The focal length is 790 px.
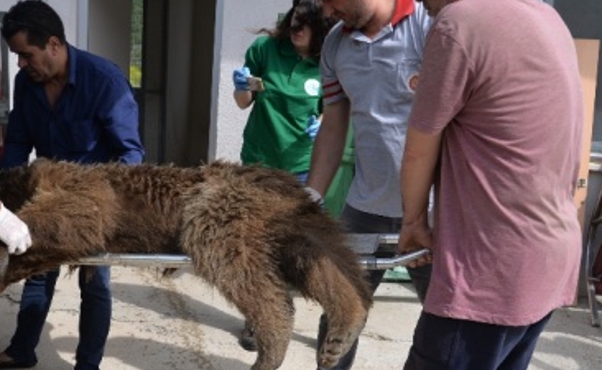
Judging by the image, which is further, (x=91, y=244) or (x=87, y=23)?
(x=87, y=23)

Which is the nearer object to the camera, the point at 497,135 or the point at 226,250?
the point at 497,135

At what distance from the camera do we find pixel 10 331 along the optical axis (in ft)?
15.8

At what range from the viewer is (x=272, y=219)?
9.93 feet

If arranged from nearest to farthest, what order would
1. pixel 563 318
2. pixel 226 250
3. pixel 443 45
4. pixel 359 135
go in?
pixel 443 45, pixel 226 250, pixel 359 135, pixel 563 318

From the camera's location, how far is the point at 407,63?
3.51 metres

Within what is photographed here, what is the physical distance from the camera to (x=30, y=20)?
11.4ft

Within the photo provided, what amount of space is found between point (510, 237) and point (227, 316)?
10.6 feet

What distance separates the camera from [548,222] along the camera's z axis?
2585 millimetres

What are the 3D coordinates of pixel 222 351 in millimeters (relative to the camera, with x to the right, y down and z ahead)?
(-477, 1015, 4787)

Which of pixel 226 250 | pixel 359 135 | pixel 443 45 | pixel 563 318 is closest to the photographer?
pixel 443 45

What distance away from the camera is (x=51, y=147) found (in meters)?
3.84

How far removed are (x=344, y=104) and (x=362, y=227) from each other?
23.2 inches

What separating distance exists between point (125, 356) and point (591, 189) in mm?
3920

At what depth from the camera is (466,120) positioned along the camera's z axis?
253cm

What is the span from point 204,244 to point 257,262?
21 centimetres

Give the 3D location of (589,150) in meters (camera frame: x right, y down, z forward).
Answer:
(2.17, -0.25, 6.28)

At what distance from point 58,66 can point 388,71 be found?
4.96ft

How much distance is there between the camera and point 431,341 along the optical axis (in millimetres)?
2675

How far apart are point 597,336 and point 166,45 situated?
6645mm

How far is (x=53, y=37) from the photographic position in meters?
3.55

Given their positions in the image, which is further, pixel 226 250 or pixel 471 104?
pixel 226 250

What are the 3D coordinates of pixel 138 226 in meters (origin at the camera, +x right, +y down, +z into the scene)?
(-0.64, 0.16, 3.09)
